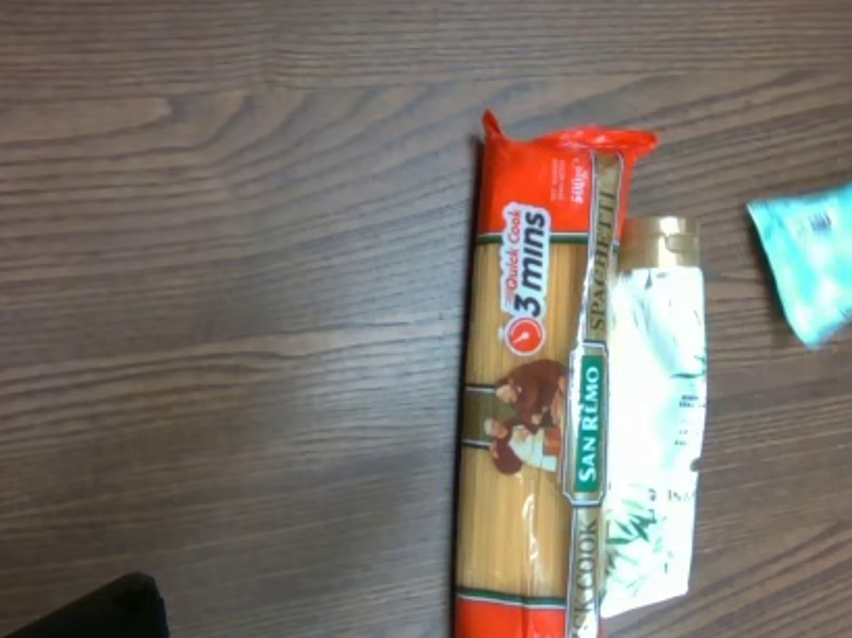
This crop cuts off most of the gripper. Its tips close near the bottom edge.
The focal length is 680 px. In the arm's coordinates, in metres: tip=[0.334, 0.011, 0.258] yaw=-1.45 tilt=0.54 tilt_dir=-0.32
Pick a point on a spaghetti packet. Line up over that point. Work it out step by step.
Spaghetti packet: pixel (530, 566)
Going straight down, the gripper lands at: (380, 448)
Error right in the image ~ 0.072 m
Error up in the image ~ -0.056 m
Image right, in the arm's axes = (cos(yaw), sin(yaw)) = (cos(-1.45), sin(-1.45)) = (0.121, -0.993)
Image up, in the arm's axes = (-sin(yaw), cos(yaw)) = (0.993, 0.121)
Move = error right * image right + error up * image up = 0.072 * (0.121, -0.993) + (-0.056) * (0.993, 0.121) = (-0.047, -0.078) m
Target = tip + move = (0.334, 0.011) + (-0.047, -0.078) = (0.287, -0.067) m
Length of the move = sqrt((-0.047)**2 + (-0.078)**2) = 0.091 m
Already lined up (within 0.02 m)? 0.091 >= 0.02, so no
